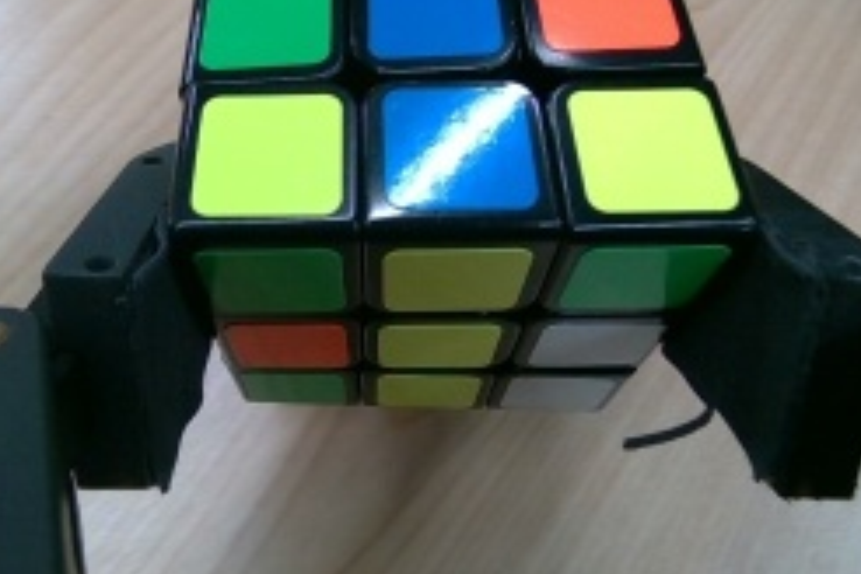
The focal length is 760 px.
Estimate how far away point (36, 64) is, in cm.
18.6
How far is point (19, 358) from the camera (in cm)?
6.3
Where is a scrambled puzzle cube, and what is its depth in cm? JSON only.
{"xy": [463, 208], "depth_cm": 6.6}
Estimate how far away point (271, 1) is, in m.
0.08
